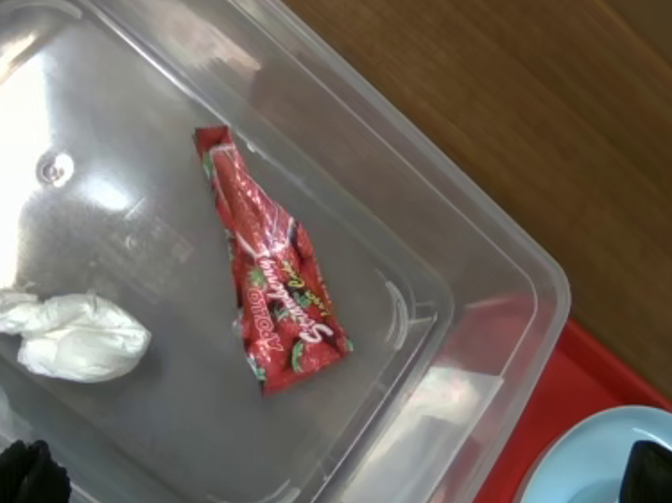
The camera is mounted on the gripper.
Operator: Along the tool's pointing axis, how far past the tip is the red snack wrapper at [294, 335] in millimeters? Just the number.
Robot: 179
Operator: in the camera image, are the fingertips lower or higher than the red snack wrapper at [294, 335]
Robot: lower
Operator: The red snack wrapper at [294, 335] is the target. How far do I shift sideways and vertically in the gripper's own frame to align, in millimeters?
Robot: left: 26, then down: 90
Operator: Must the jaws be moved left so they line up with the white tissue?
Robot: yes
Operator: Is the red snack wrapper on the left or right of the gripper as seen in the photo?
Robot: left
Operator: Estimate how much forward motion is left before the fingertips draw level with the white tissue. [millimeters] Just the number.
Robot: 137
